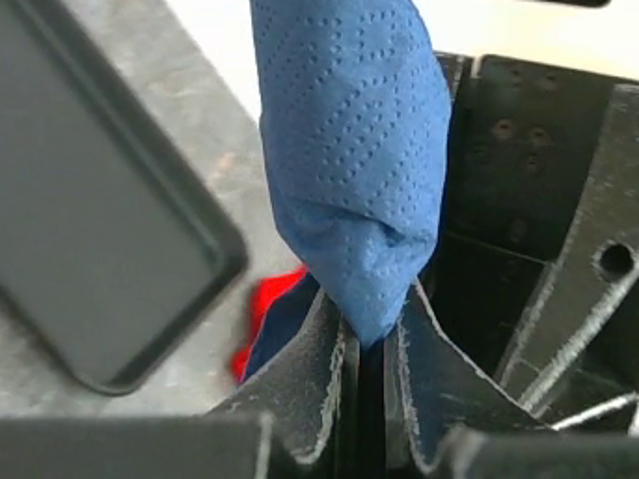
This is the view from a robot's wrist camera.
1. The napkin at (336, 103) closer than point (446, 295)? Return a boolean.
True
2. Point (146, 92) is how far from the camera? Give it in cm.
That's 71.3 cm.
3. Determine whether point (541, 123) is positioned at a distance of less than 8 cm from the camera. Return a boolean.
False
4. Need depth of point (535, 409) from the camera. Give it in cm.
16.1 cm, roughly.
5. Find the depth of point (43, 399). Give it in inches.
About 18.6 in.
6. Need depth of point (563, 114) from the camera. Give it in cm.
The camera is 18.7 cm from point (563, 114).
